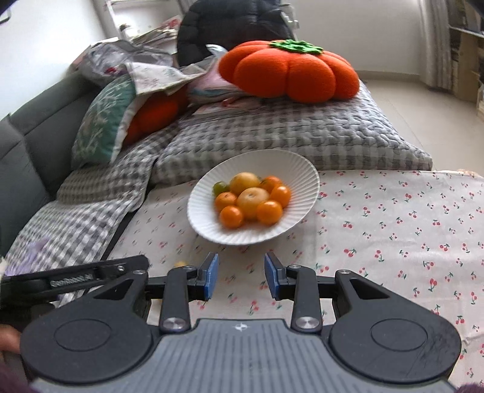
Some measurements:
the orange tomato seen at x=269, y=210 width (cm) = 3
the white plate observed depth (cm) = 36
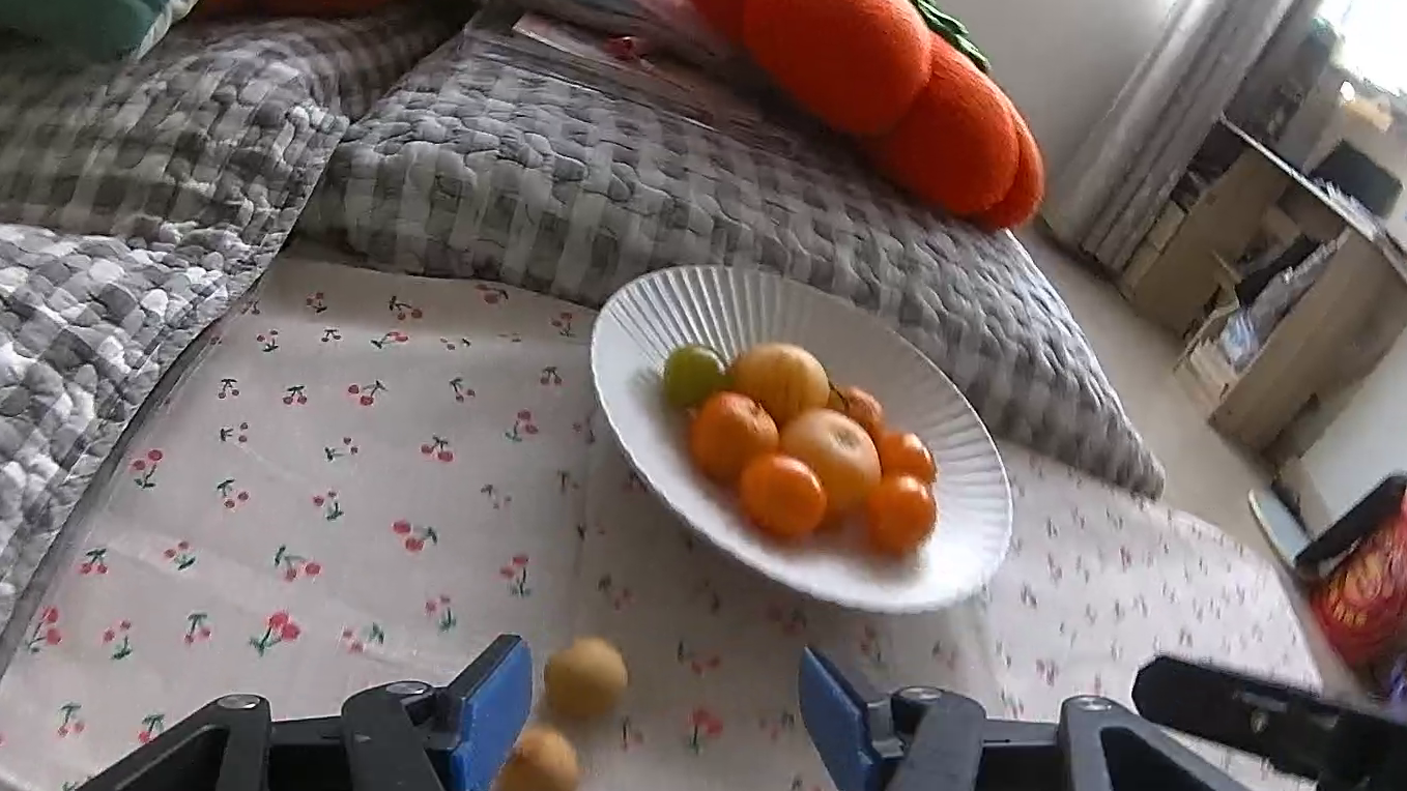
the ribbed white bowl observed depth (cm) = 39
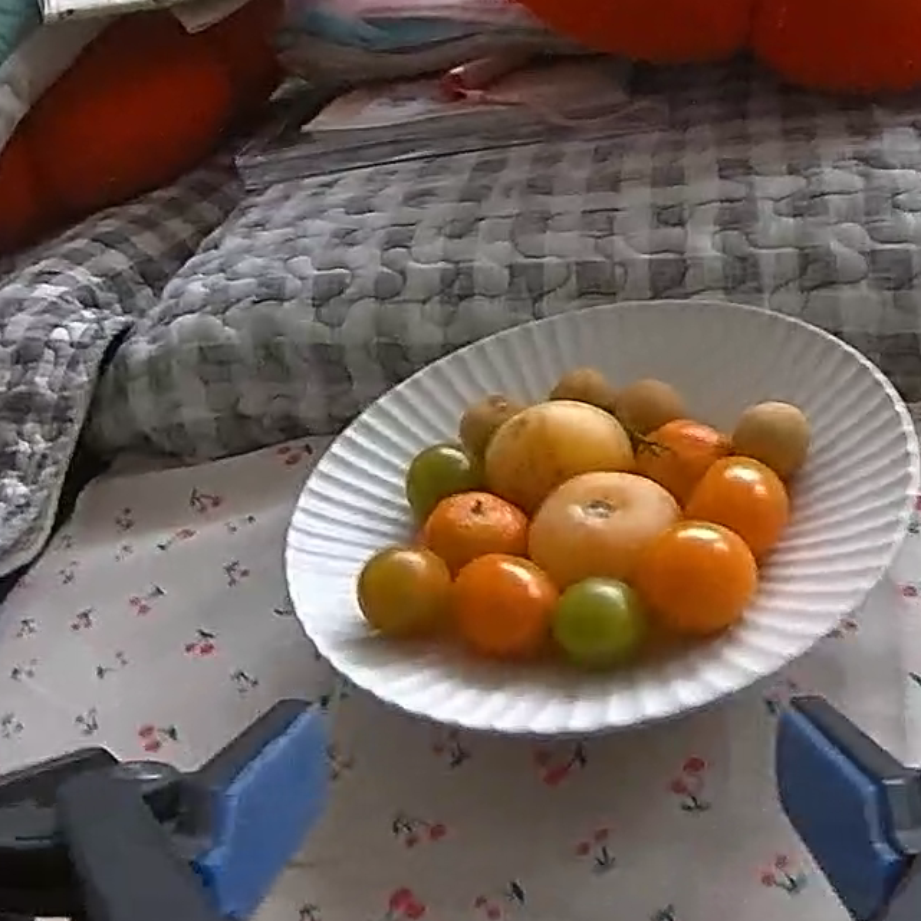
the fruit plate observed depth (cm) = 40
